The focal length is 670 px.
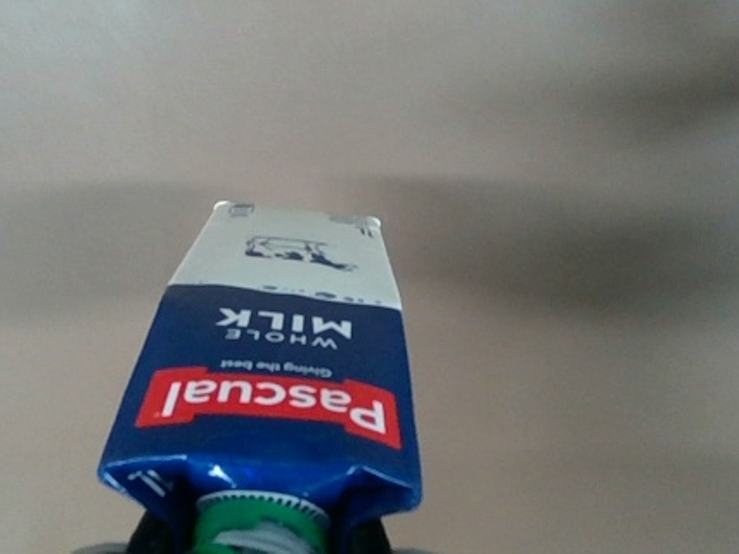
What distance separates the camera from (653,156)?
0.494m

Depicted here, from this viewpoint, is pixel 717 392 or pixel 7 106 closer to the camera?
pixel 7 106

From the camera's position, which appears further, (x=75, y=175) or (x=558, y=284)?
(x=558, y=284)

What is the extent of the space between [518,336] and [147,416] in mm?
437

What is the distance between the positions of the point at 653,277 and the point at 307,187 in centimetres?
26.9

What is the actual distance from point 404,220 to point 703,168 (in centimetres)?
21.5

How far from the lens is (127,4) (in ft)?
1.436

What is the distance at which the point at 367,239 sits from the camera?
222 mm

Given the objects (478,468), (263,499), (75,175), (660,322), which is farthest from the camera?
(478,468)

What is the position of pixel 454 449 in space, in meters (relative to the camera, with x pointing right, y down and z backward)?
(0.070, 0.145, -0.569)

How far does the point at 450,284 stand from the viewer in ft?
1.702

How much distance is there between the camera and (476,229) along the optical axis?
50.5cm

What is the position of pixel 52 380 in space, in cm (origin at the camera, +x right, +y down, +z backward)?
(-26.0, 8.5, -52.7)

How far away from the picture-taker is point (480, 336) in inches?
21.06

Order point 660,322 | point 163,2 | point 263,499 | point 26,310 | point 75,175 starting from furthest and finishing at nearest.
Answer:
1. point 660,322
2. point 26,310
3. point 75,175
4. point 163,2
5. point 263,499

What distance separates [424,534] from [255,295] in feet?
1.588

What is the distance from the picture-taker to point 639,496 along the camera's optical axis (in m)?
0.594

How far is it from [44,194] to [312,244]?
1.145 feet

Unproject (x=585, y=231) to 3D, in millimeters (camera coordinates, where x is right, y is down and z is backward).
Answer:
(158, -34, -510)

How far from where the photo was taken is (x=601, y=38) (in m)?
0.465

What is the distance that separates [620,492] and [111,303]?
1.493 feet

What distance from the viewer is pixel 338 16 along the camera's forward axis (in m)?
0.449

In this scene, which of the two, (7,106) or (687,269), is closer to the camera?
(7,106)
